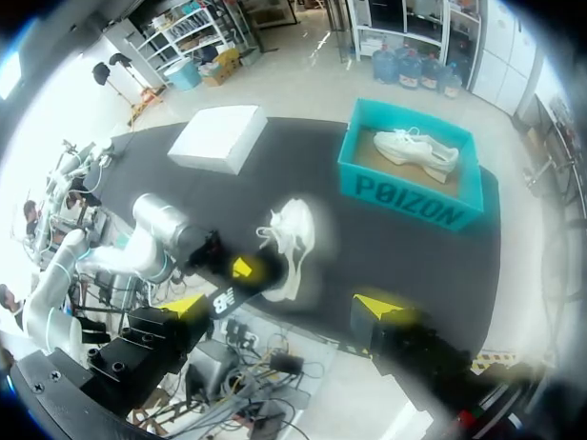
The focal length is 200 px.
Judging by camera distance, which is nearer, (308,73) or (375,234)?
(375,234)

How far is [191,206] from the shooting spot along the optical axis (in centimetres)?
72.8

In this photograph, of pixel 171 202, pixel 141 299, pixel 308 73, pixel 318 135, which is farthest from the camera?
pixel 308 73

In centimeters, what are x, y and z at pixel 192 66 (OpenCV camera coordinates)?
(-179.1, -287.4, 255.2)

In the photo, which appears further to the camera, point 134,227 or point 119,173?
point 119,173

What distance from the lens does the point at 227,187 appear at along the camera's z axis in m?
0.71

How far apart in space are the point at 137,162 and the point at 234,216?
99.5cm

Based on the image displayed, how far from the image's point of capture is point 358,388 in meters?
0.89

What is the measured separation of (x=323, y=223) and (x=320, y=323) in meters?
0.28

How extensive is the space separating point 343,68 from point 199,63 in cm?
293.8

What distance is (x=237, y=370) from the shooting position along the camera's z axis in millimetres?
964

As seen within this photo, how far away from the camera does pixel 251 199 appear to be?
666 millimetres

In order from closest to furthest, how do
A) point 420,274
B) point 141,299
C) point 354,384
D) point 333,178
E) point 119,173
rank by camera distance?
point 420,274
point 333,178
point 354,384
point 119,173
point 141,299

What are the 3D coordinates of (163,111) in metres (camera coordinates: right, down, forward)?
(-2.438, -2.101, 2.841)

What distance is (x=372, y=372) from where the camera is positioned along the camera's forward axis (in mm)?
908

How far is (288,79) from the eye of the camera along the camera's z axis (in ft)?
6.96

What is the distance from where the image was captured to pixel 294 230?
0.53 meters

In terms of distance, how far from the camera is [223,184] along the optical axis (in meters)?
0.72

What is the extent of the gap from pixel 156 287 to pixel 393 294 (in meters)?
1.94

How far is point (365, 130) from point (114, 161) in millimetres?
1930

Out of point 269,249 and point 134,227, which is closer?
point 269,249

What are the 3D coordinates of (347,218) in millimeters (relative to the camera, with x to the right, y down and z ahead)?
(155, -5, 568)

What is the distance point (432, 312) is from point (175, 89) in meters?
5.10
